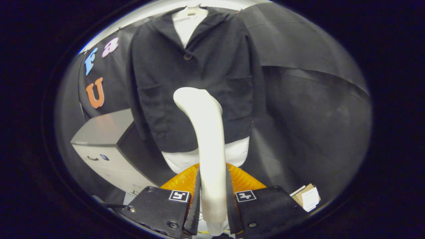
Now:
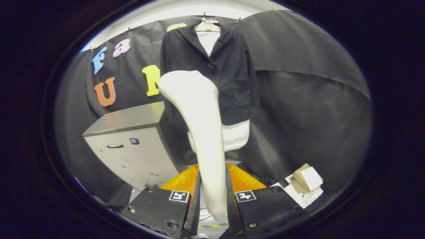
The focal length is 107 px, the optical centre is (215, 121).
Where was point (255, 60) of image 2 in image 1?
[260, 52]
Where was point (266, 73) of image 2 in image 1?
[276, 70]
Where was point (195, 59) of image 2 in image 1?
[164, 50]
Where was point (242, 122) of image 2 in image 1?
[238, 141]
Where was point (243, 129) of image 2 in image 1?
[240, 149]
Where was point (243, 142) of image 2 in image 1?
[240, 163]
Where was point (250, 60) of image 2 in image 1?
[253, 50]
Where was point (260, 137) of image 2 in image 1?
[264, 148]
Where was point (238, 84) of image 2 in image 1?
[233, 84]
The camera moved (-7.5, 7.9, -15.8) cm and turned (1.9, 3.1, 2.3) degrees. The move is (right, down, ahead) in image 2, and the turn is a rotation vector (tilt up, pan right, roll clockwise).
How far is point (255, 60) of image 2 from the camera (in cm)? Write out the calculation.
In image 1: (260, 52)
Lens distortion: too large to triangulate
Depth by eye: about 65.3 cm
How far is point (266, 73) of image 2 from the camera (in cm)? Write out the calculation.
In image 1: (276, 70)
Lens distortion: too large to triangulate
Depth by eye: about 63.2 cm
